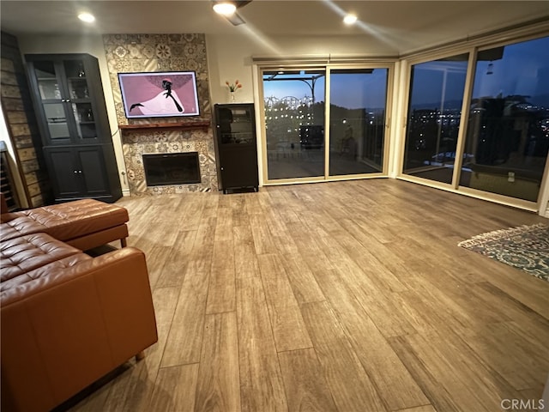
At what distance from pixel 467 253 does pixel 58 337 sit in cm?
301

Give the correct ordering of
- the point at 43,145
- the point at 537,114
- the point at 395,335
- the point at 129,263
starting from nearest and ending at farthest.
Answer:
1. the point at 129,263
2. the point at 395,335
3. the point at 537,114
4. the point at 43,145

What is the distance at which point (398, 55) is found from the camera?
534 centimetres

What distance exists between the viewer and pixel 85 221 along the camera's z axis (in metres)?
2.48

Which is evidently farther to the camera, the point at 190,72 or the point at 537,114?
the point at 190,72

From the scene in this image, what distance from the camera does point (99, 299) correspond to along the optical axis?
128 cm

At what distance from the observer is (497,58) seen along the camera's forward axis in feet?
13.0

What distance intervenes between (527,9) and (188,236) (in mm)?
4757

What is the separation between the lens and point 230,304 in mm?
2018

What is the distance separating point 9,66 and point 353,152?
5.85 metres

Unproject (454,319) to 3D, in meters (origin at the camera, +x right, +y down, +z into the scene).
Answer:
(1.12, 0.71, 1.79)

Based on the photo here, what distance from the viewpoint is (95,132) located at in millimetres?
4523

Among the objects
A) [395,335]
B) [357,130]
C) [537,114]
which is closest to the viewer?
[395,335]

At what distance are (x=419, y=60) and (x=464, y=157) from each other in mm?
1897

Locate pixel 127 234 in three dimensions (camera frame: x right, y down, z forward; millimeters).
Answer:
(-1453, 284, 2830)

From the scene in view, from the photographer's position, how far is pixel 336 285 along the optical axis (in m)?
2.20

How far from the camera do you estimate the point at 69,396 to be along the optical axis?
4.04 ft

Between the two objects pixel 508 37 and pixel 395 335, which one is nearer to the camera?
pixel 395 335

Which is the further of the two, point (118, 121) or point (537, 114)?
point (118, 121)

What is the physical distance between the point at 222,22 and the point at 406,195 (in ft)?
12.4

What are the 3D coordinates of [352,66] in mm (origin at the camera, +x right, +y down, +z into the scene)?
(1434, -2547, 5238)

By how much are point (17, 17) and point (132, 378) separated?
4.61 metres

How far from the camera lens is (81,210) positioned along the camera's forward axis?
104 inches
